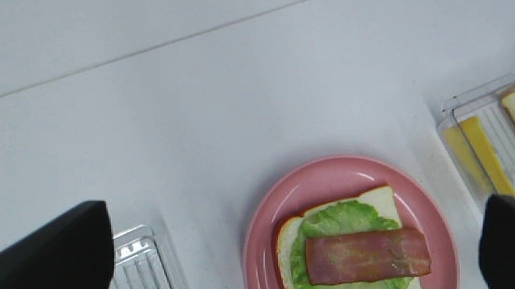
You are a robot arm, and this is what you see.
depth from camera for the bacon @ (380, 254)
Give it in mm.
The depth is 442 millimetres.
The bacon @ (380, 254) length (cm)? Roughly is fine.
12 centimetres.
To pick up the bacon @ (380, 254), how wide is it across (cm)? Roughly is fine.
Probably around 4 centimetres.
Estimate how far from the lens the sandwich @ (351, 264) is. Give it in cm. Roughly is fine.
About 44 centimetres.
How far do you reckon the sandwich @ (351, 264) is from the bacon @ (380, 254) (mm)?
About 30 millimetres.
